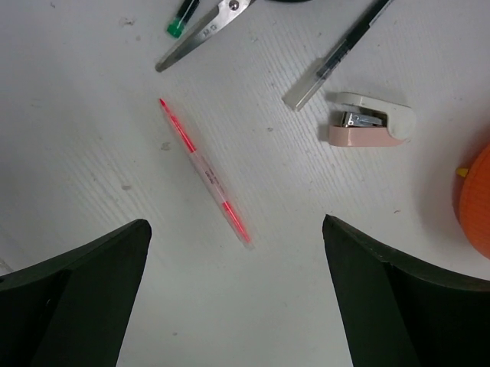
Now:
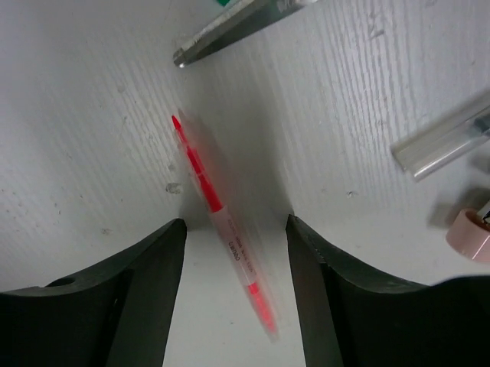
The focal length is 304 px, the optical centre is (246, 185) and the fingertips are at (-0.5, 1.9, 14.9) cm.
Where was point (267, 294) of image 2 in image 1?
[238, 212]
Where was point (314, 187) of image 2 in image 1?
[247, 129]
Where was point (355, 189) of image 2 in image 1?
[270, 126]
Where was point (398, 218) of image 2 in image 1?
[300, 139]
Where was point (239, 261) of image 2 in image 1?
[214, 185]
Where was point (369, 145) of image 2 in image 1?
[270, 98]
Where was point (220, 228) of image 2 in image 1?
[197, 163]
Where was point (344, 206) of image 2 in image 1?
[267, 138]
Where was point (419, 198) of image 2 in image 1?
[308, 125]
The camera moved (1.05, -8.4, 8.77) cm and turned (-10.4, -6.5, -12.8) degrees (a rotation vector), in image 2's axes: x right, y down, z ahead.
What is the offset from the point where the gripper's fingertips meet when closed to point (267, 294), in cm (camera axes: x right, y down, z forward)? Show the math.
Same point in image 1: (238, 212)
Lens distortion: small
Corrected for the turn = (238, 212) rotated by (10.4, 6.5, 12.8) degrees = (273, 158)
Parallax in y = 158 − 294 = -136 px
Pixels from centre = 158 − 185 = -27 px
Depth = (focal length × move down − pixels from centre × move ahead) / parallax = (304 × (-8.4) − (-27) × 8.77) / (-136) = (-2553.6 − (-236.79)) / (-136) = -2316.81 / (-136) = 17.0 cm
Right of the camera = (x − centre x) × depth / focal length = (267 − 246) × 17.0 / 304 = 1.2 cm
Down from the camera = (y − centre y) × depth / focal length = (294 − 185) × 17.0 / 304 = 6.1 cm
From the fingertips = (right, down, depth) − fingertips = (1.2, 6.1, 17.0) − (-0.5, 1.9, 14.9) = (1.7, 4.2, 2.1) cm
Between the fingers? no
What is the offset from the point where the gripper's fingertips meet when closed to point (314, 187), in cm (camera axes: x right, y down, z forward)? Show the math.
Same point in image 1: (247, 129)
Lens distortion: small
Corrected for the turn = (247, 129) rotated by (10.4, 6.5, 12.8) degrees = (302, 75)
Parallax in y = 75 − 187 = -112 px
Pixels from centre = 75 − 185 = -110 px
Depth = (focal length × move down − pixels from centre × move ahead) / parallax = (304 × (-8.4) − (-110) × 8.77) / (-112) = (-2553.6 − (-964.7)) / (-112) = -1588.9 / (-112) = 14.2 cm
Right of the camera = (x − centre x) × depth / focal length = (314 − 246) × 14.2 / 304 = 3.2 cm
Down from the camera = (y − centre y) × depth / focal length = (187 − 185) × 14.2 / 304 = 0.1 cm
From the fingertips = (right, down, depth) − fingertips = (3.2, 0.1, 14.2) − (-0.5, 1.9, 14.9) = (3.7, -1.8, -0.7) cm
Between the fingers? maybe
